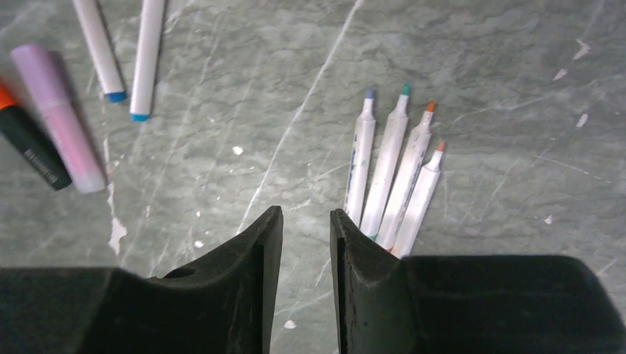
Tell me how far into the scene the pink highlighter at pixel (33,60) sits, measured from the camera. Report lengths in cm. ~23 centimetres
